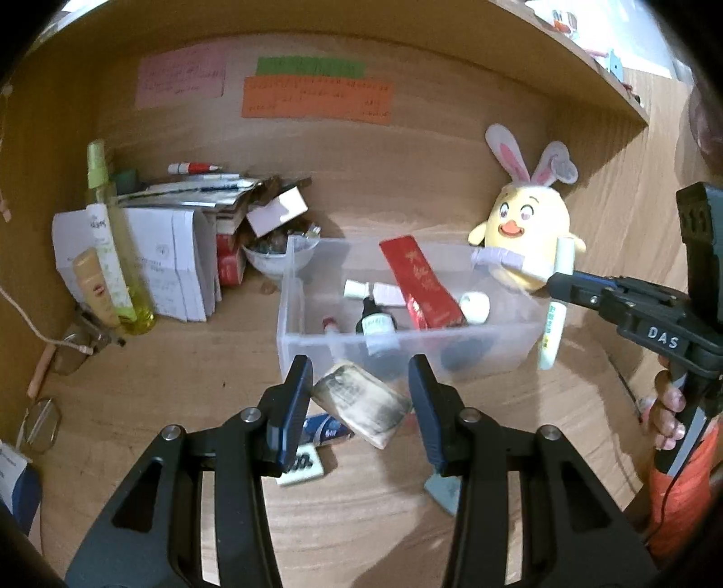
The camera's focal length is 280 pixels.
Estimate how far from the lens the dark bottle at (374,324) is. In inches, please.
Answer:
around 10.0 in
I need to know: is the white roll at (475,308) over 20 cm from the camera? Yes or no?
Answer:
yes
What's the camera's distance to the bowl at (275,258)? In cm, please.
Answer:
around 32.0 cm
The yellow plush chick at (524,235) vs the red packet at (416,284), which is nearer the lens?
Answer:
the red packet
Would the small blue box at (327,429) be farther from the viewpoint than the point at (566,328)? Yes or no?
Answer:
no
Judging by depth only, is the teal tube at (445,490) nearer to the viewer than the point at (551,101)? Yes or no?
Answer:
yes
